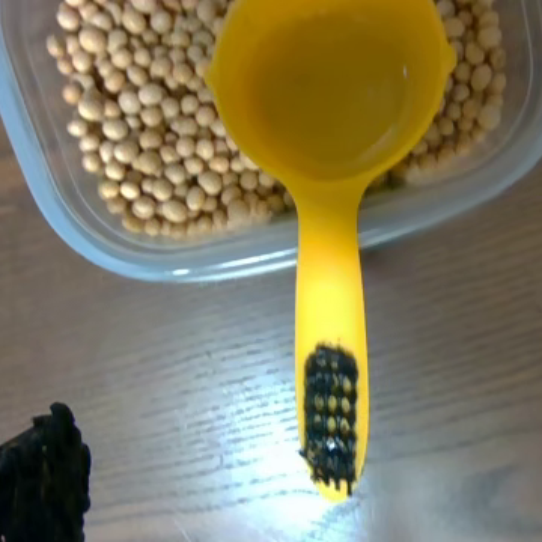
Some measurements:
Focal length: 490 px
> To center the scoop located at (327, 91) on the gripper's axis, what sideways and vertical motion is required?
0.3 cm to the right and 5.9 cm up
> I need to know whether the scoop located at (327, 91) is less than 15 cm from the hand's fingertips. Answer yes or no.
yes
